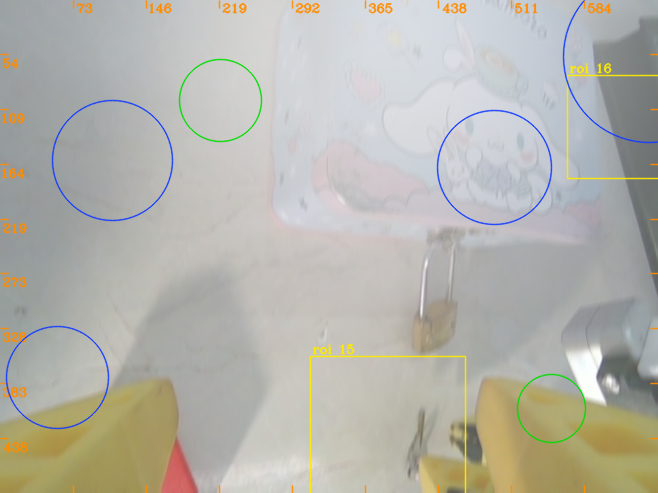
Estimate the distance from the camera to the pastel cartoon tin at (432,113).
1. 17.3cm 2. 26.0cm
1
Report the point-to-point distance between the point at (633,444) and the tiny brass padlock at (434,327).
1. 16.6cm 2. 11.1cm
1
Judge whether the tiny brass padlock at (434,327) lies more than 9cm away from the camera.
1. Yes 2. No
1
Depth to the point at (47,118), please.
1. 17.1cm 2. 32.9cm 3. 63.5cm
1
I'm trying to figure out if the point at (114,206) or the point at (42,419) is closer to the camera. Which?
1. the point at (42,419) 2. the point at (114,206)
1
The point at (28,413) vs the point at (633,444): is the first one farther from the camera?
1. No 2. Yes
2
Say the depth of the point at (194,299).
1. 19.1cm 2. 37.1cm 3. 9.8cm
1
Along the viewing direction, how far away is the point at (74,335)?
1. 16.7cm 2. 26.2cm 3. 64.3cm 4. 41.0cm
1
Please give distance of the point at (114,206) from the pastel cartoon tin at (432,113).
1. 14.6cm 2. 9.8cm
1
